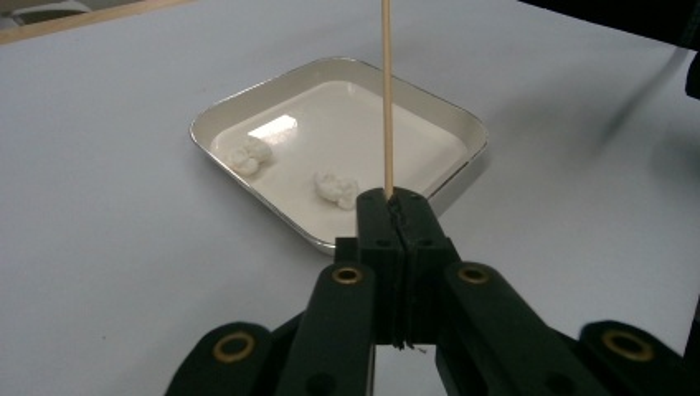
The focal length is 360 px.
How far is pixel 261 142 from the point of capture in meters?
0.22

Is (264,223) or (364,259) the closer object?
(364,259)

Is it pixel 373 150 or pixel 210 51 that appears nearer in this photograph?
pixel 373 150

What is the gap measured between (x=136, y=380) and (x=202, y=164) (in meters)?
0.13

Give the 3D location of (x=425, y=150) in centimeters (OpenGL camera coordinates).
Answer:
(5.1, 3.1, -23.9)

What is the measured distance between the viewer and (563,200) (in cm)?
21.7

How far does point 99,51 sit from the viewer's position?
1.031 feet

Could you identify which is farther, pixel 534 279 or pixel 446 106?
pixel 446 106

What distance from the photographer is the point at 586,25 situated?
0.43 metres

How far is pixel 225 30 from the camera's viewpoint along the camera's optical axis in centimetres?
36.1

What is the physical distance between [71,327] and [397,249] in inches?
5.96

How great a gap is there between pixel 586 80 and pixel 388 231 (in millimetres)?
346

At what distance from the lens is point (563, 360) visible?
0.152 feet

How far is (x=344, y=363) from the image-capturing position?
0.155 feet

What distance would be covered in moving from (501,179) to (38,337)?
0.25 meters

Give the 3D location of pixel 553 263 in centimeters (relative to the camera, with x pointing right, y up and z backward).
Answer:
(10.7, -3.4, -18.5)

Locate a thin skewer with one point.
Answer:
(387, 101)

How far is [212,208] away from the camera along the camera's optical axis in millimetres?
197
